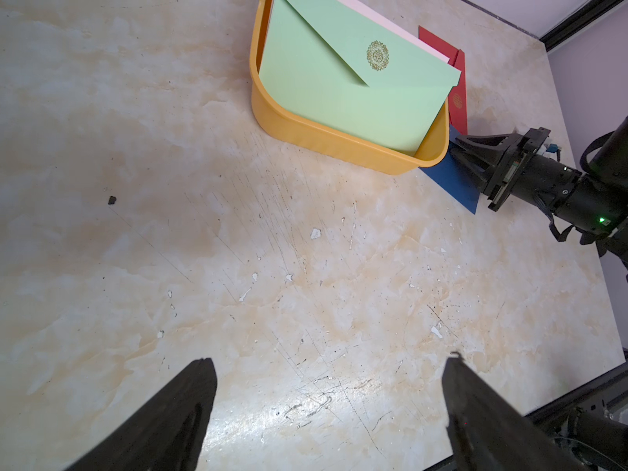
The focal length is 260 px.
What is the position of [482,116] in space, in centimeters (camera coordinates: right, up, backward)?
(31.3, 20.7, -46.9)

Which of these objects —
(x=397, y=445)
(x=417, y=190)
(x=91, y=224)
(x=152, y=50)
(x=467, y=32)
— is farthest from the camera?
(x=467, y=32)

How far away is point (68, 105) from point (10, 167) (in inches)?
2.51

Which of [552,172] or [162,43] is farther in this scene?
[552,172]

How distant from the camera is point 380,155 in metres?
0.30

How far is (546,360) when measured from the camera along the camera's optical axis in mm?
427

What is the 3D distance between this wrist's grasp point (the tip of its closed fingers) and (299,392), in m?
0.20

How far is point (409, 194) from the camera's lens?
0.37 metres

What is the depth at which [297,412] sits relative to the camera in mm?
266

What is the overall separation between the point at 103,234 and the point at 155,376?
119 mm

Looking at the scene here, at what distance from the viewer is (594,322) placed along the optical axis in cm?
50.5

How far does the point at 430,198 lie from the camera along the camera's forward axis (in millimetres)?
382

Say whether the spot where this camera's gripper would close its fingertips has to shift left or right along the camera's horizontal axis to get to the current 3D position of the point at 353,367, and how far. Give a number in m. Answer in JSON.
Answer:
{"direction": "right", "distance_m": 0.041}

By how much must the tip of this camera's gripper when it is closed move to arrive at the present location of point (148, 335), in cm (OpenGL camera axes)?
(-14.2, -3.1, -13.2)

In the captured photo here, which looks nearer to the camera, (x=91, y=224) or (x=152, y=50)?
(x=91, y=224)

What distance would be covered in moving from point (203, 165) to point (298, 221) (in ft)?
0.36

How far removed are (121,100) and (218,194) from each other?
0.12m

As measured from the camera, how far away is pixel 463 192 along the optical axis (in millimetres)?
412

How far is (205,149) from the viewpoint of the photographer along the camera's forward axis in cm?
26.9

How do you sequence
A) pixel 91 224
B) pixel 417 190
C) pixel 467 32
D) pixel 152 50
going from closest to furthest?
pixel 91 224, pixel 152 50, pixel 417 190, pixel 467 32

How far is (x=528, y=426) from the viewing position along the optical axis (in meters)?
0.07

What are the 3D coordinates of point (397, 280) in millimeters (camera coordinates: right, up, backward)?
(108, -54, -337)

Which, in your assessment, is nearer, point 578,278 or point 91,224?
point 91,224

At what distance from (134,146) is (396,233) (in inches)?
11.93

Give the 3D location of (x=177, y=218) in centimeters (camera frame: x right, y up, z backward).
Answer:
(-12.7, 1.5, -25.0)

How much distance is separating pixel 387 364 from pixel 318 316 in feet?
0.34

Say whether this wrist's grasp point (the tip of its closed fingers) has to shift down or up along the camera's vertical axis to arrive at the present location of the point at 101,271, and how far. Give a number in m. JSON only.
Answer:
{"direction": "up", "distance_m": 0.019}
